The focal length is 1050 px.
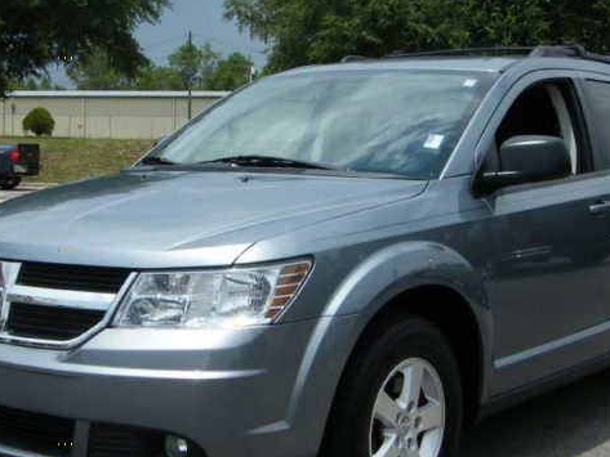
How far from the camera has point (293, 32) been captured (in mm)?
43491

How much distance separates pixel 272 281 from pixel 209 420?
1.58 feet

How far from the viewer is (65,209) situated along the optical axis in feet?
13.1

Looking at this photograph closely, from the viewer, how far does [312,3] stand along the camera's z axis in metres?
42.1

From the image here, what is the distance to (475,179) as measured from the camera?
14.2 ft

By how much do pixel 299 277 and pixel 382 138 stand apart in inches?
51.4

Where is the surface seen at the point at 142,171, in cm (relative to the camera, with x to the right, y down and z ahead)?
(-75, -26, 485)

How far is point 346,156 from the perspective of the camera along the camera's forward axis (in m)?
4.55

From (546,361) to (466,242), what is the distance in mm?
831

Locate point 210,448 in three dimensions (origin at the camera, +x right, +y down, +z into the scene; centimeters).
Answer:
(-29, 68, 331)

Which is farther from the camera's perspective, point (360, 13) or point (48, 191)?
point (360, 13)

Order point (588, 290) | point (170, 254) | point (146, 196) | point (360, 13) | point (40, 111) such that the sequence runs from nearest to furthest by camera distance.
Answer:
1. point (170, 254)
2. point (146, 196)
3. point (588, 290)
4. point (360, 13)
5. point (40, 111)

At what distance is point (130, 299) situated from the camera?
11.1 ft

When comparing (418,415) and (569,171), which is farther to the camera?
(569,171)

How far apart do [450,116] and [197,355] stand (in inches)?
73.1

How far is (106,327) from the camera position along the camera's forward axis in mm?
3388

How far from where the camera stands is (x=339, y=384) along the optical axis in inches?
142

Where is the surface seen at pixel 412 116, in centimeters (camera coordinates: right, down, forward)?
(48, -50, 467)

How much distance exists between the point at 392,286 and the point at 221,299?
2.19 feet

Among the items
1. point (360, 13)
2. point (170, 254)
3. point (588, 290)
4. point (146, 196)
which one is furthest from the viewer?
point (360, 13)

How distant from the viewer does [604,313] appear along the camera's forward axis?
510 cm

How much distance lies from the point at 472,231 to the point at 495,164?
460mm

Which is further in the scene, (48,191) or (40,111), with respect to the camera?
(40,111)
